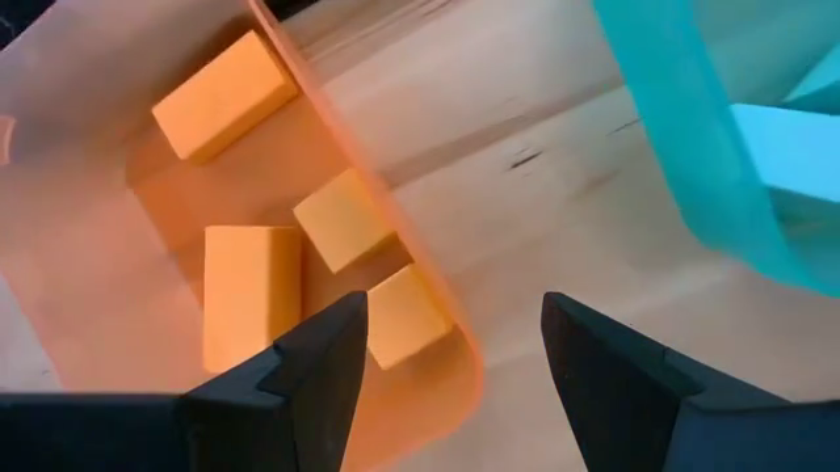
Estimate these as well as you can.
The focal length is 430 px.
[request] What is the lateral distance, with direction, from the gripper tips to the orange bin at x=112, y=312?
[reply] left by 14.7 cm
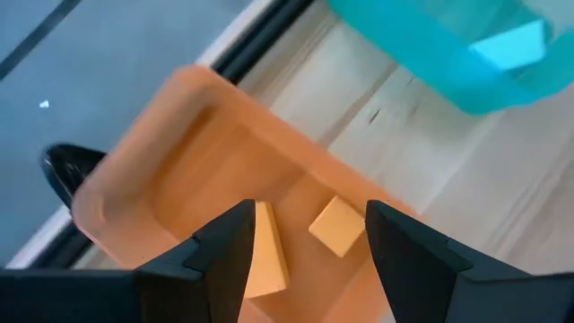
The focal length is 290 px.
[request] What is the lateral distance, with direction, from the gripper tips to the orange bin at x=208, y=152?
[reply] left by 7.7 cm
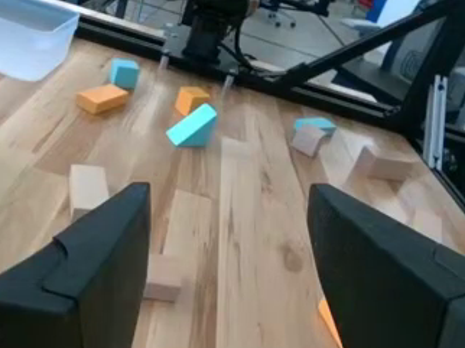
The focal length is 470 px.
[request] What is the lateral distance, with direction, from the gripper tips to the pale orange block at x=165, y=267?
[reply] left by 3.2 cm
